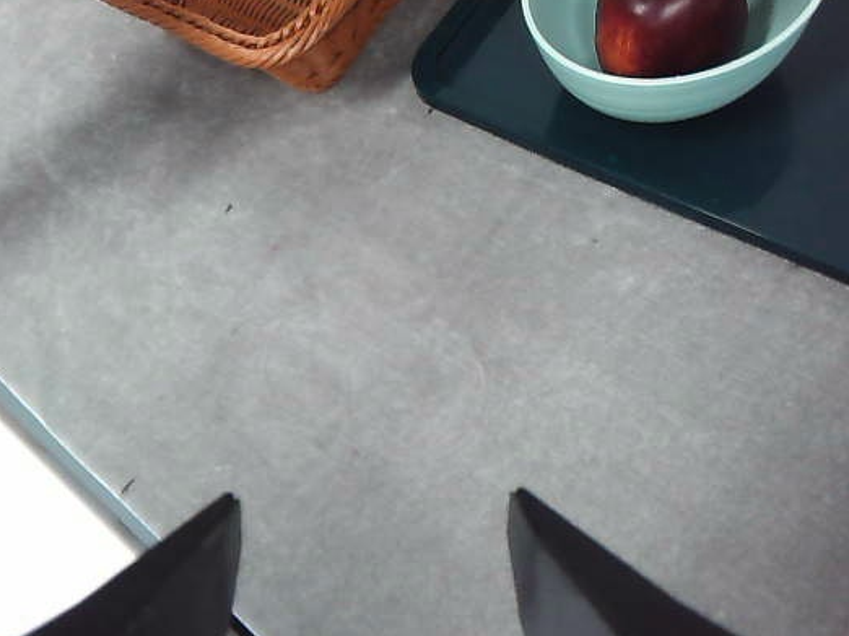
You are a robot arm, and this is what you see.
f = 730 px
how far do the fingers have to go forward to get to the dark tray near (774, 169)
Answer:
21.3 centimetres
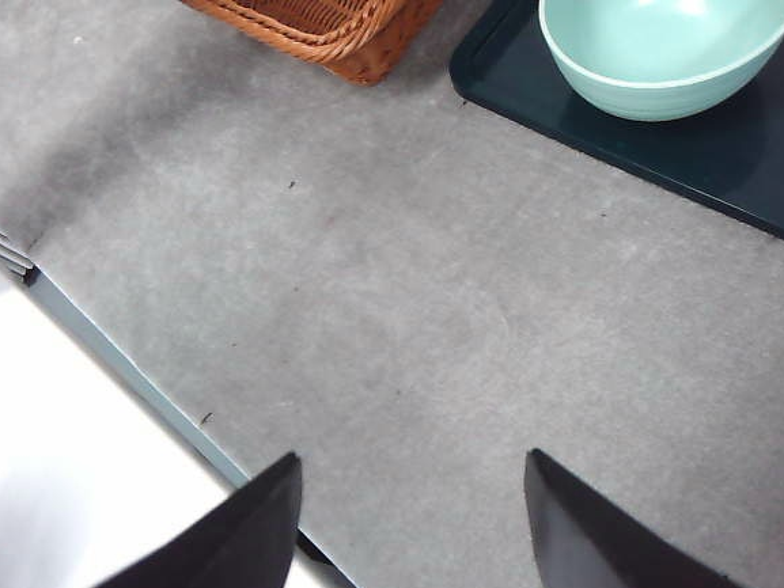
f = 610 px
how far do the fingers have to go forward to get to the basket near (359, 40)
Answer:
27.5 centimetres
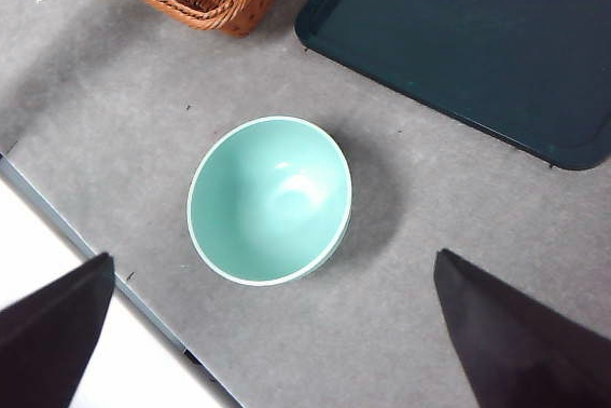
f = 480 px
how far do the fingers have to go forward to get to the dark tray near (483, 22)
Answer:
28.6 centimetres
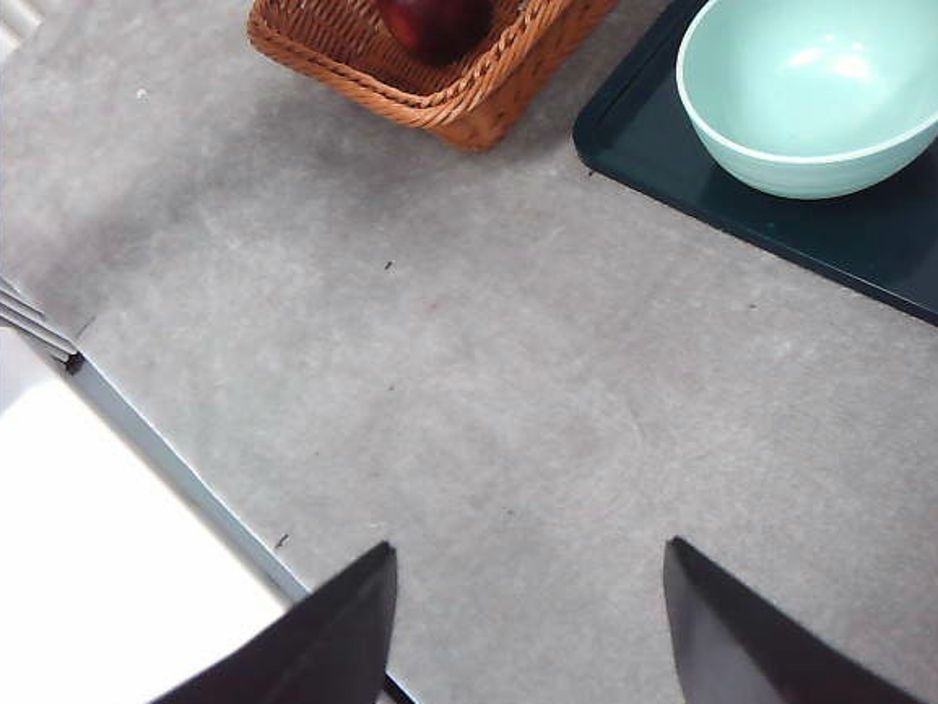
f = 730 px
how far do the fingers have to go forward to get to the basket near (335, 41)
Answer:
41.8 centimetres
